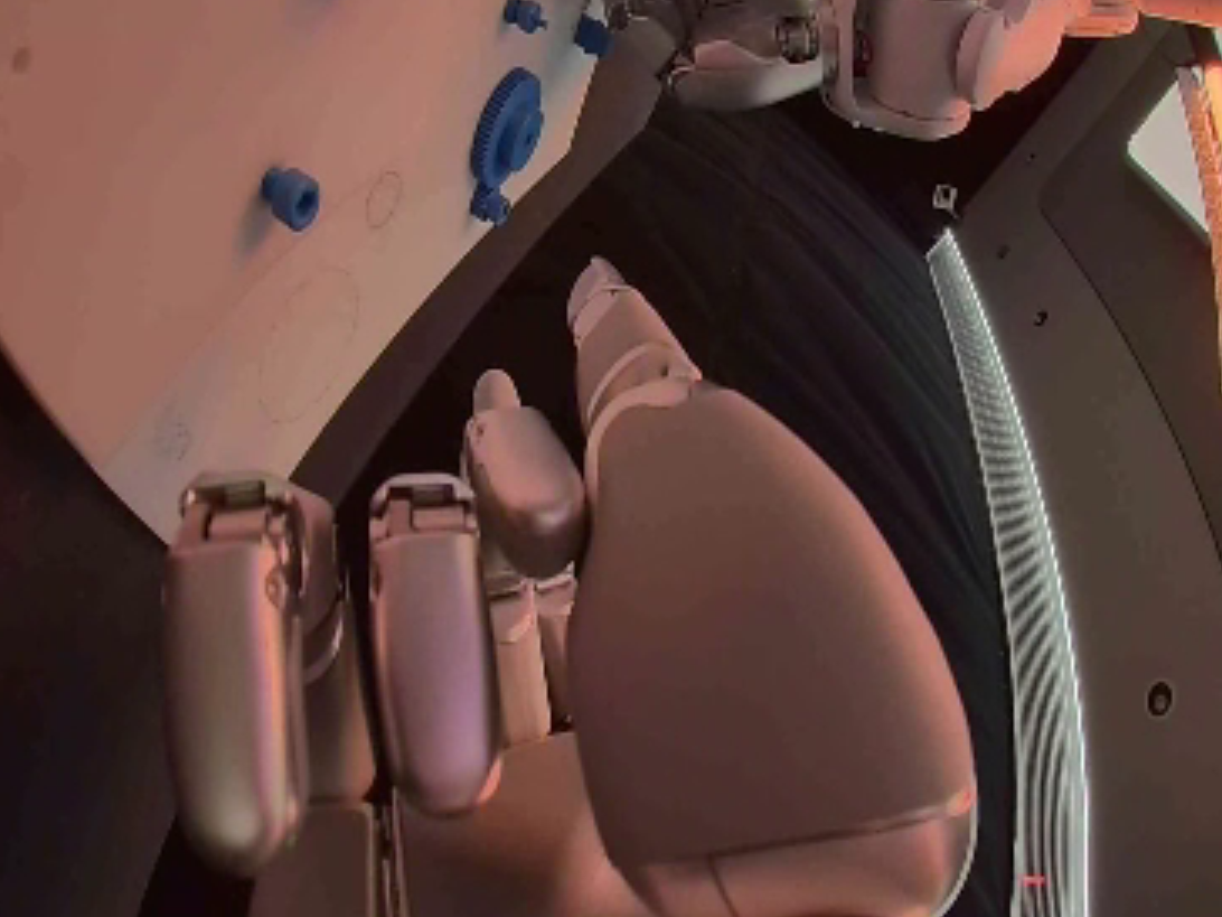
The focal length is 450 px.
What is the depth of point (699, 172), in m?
1.33
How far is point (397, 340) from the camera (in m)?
0.28
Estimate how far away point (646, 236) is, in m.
1.03
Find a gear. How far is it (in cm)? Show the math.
Position in the image: (515, 122)
Edges: (472, 213), (532, 75)
Apparent size = sqrt((532 - 472)^2 + (213 - 75)^2) = 150 px
Physical size: about 7.9 cm
Distance = focal length * physical size / apparent size = 450 * 7.9 / 150 = 23.7 cm
